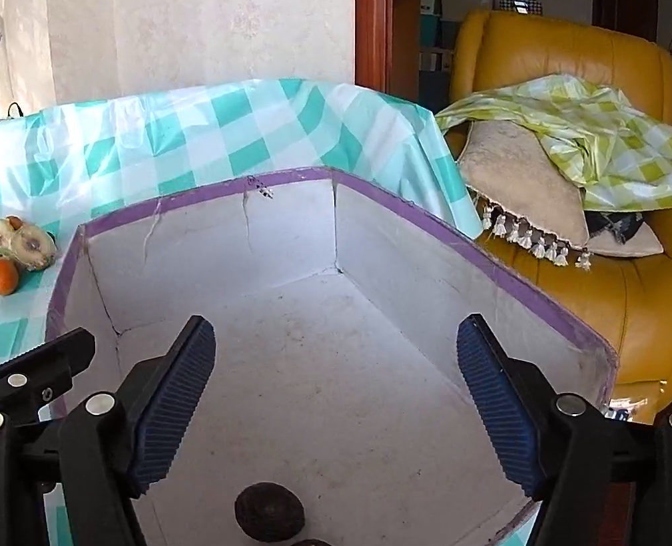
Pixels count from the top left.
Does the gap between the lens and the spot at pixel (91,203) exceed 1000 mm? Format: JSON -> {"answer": false}
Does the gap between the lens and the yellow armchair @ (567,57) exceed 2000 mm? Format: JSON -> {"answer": false}
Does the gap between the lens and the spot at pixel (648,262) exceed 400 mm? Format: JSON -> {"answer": true}
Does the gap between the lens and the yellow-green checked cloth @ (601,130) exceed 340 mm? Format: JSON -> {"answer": true}
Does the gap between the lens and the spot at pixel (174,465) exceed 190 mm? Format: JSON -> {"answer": true}
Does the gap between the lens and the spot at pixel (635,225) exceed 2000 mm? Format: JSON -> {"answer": false}
